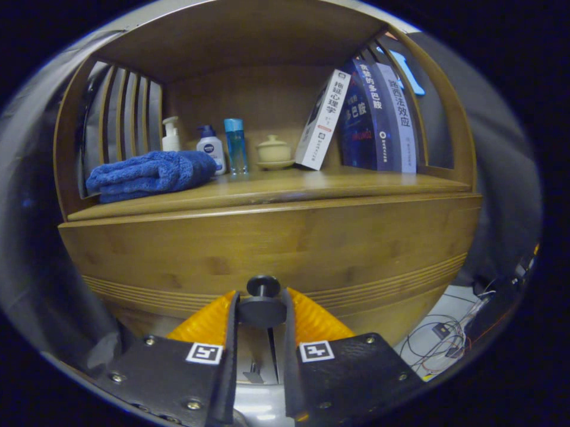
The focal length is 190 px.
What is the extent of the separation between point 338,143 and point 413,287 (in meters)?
0.414

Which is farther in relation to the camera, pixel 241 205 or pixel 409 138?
pixel 409 138

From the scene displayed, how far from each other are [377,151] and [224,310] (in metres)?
0.335

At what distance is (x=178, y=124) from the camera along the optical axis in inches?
16.87

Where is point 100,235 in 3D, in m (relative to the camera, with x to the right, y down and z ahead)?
(-0.196, 0.024, 0.135)

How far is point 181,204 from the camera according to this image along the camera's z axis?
14.7 cm

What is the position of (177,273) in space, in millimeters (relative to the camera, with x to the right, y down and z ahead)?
(-98, 64, 151)

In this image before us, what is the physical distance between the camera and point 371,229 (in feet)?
0.509

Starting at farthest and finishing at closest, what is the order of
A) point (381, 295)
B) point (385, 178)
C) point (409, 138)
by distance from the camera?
point (409, 138), point (385, 178), point (381, 295)

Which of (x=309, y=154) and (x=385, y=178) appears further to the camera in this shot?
(x=309, y=154)

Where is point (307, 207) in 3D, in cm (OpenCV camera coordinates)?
(1.7, -0.5, 14.7)

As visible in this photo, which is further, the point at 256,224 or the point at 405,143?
the point at 405,143

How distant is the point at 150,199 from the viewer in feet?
0.571

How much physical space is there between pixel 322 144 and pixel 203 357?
0.345 m

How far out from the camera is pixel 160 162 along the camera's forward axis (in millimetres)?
189

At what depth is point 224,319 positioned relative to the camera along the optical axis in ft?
0.316

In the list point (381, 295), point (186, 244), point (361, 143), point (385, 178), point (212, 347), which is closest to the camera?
point (212, 347)

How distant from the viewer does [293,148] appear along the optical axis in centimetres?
47.4

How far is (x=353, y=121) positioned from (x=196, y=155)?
1.014 feet

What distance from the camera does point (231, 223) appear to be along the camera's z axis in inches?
5.66

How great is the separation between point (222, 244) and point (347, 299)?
0.449 ft

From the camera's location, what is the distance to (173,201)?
0.149 metres

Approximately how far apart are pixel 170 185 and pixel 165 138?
280 mm
